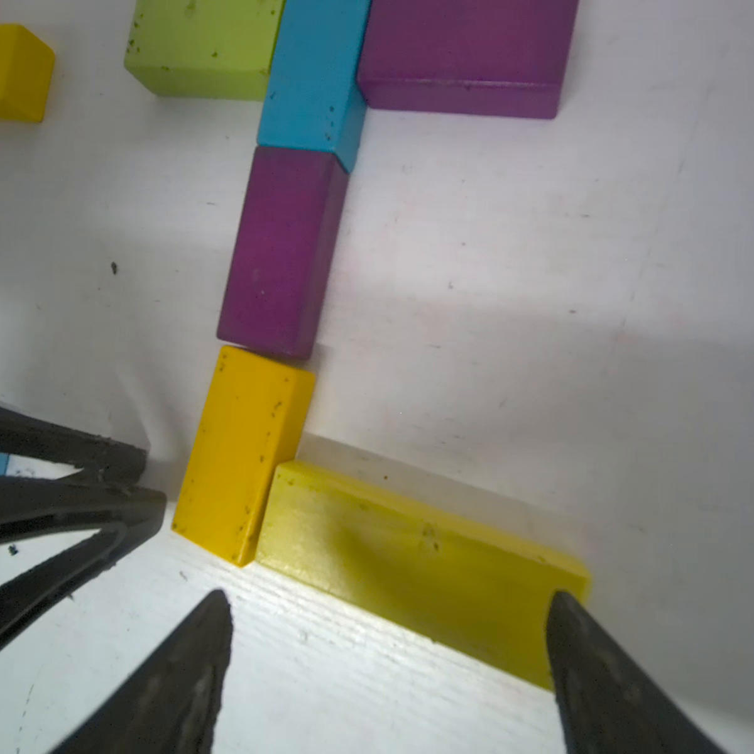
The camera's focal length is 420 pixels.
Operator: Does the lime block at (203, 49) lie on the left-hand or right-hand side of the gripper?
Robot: left
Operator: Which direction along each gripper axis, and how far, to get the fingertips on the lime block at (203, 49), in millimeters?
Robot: left 61, up 115, forward 109
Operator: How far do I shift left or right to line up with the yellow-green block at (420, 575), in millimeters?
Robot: right 11
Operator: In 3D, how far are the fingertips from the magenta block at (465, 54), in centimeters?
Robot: 13.7
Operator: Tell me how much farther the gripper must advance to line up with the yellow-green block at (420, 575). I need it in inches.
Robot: 0.7
